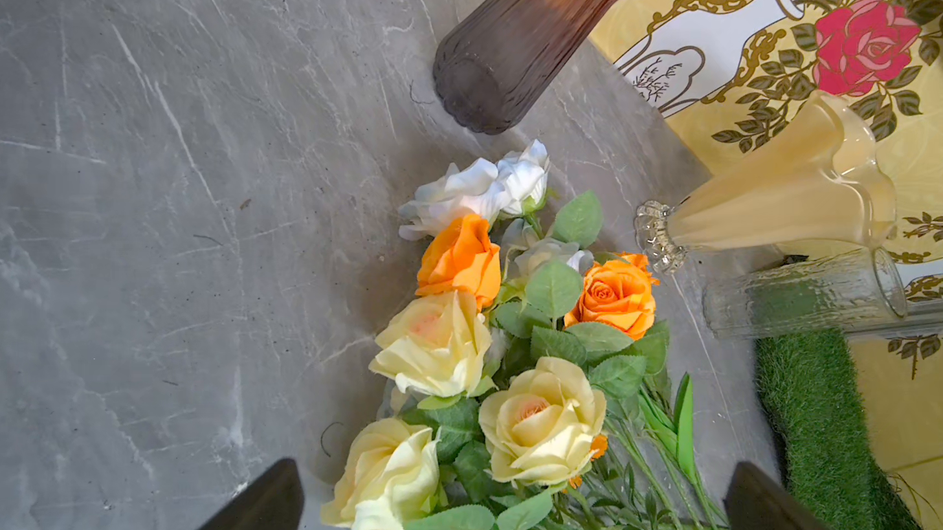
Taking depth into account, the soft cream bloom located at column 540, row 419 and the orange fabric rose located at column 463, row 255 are 11.3 centimeters apart.
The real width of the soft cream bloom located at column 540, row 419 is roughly 8.0 centimeters.
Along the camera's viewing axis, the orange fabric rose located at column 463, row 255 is 30.4 centimeters out.
